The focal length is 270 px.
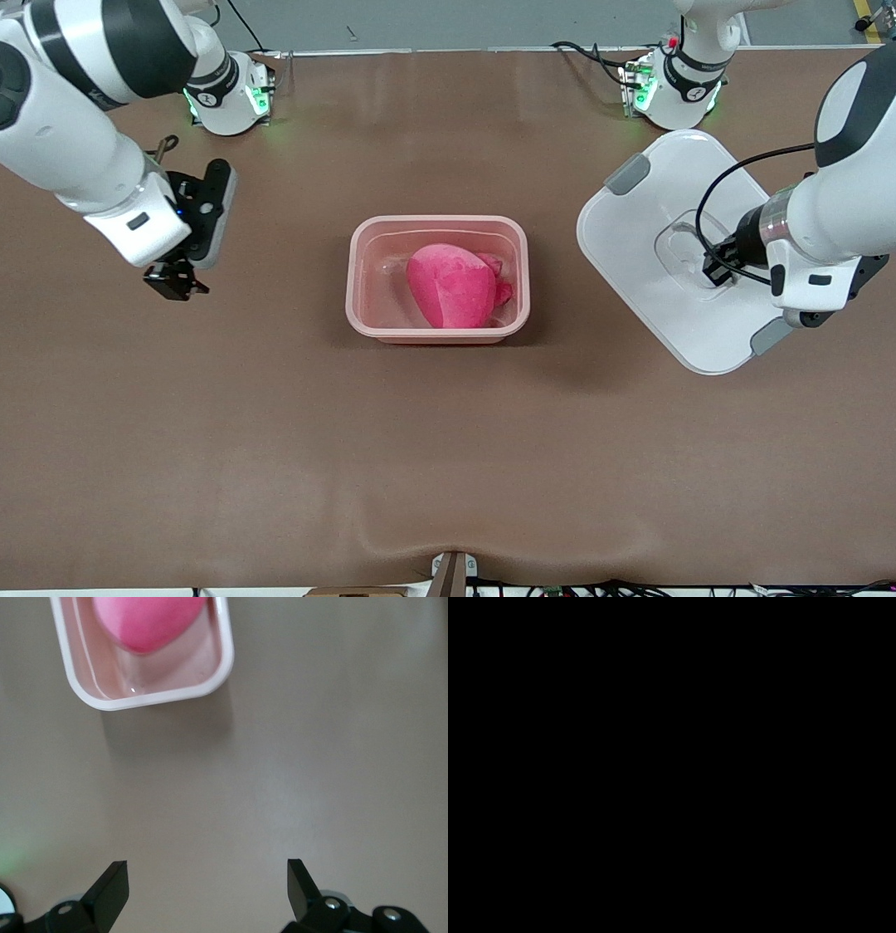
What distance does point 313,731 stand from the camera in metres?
0.509

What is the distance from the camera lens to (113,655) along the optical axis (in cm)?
49.5

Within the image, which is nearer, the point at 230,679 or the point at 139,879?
the point at 230,679

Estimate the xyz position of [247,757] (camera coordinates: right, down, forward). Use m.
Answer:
(0.042, -0.016, 0.521)

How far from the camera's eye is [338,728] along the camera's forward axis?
50.6cm

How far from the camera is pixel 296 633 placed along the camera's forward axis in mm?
495

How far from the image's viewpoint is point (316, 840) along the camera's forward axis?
527mm

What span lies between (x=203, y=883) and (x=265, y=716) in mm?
355

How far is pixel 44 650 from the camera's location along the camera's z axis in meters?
0.521

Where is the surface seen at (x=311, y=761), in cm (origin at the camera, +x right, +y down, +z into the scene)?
(16.4, -0.9, 51.4)

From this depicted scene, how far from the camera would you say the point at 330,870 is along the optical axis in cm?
53.1

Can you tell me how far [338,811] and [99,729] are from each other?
0.493m

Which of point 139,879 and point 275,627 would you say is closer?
point 275,627

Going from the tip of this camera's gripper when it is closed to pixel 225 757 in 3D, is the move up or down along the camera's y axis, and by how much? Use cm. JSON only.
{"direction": "up", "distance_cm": 7.6}

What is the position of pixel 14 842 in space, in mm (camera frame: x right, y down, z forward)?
(-441, 161, 562)

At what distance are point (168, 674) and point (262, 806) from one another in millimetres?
308

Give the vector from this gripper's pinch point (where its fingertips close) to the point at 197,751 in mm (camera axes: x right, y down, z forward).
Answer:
(-44, -87, 361)

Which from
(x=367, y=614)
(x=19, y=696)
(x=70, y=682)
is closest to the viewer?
(x=70, y=682)

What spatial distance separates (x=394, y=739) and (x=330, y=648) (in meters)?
0.207

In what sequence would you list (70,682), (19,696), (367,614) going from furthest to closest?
1. (19,696)
2. (367,614)
3. (70,682)

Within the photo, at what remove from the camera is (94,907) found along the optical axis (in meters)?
0.113

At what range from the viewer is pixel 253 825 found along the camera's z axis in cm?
53.2

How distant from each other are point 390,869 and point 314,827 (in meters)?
0.170

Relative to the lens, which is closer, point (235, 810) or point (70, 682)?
point (70, 682)

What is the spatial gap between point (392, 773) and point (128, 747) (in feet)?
1.669

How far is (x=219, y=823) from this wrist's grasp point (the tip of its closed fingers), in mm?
375

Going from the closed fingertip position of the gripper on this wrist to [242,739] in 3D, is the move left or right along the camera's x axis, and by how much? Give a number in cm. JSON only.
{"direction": "right", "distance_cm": 4.3}
